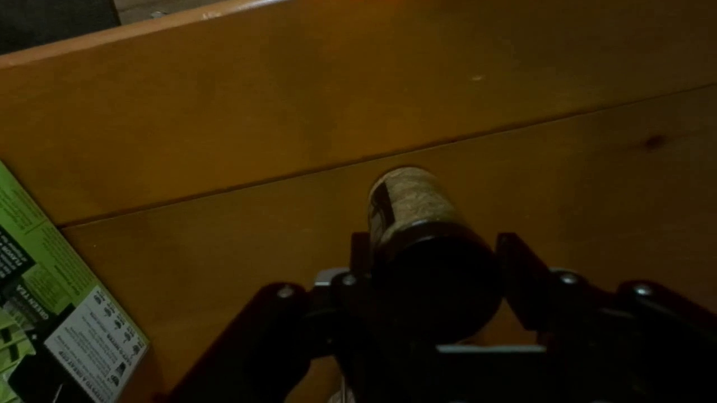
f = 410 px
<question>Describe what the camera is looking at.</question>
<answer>The camera looks down at a brown wooden surface made of boards. A dark gripper is at the bottom, around a cylindrical object with a dark end and a lighter, speckled body. Part of something green with printed text shows at the left edge.</answer>
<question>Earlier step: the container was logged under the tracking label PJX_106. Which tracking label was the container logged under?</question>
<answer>PJX_106</answer>
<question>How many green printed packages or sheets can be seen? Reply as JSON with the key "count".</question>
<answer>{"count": 1}</answer>
<question>Estimate the distance from the camera to the dark cap located at (437, 291).</question>
<answer>14.4 centimeters</answer>
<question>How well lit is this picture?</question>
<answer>The picture is dim, and the parts near the bottom centre are almost black.</answer>
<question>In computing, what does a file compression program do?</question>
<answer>It makes files take up less space</answer>
